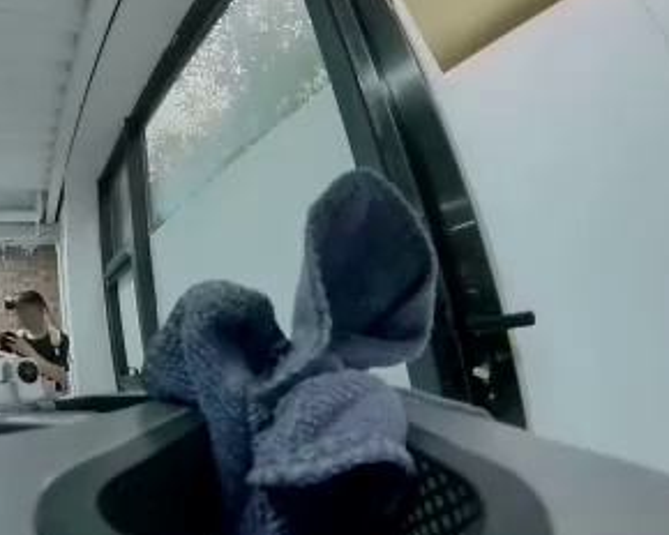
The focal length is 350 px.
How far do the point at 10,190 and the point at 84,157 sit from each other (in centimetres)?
117.1

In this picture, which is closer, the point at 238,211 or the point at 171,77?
the point at 238,211

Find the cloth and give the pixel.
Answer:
[296, 409]

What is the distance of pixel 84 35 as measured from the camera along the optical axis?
48.01 inches

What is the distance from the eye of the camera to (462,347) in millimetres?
597

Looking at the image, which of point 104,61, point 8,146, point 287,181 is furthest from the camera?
point 8,146

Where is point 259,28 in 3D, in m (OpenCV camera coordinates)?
(-0.253, -0.846, 1.044)

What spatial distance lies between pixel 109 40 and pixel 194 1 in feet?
1.632

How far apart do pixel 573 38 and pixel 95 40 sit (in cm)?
194.2

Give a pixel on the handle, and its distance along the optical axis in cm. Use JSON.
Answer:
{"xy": [497, 323], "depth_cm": 54.5}

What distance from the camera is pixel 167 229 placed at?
163.1 cm

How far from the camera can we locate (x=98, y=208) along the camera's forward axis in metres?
2.470

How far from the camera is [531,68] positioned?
0.508 m

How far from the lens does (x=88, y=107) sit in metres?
1.700

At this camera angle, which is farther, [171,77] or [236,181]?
[171,77]

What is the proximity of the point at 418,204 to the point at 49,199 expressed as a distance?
3.583 meters

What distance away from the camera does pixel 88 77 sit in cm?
149.1

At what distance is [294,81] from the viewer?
95.1 centimetres

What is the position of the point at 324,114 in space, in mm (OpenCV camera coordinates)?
(-23, -412, 880)
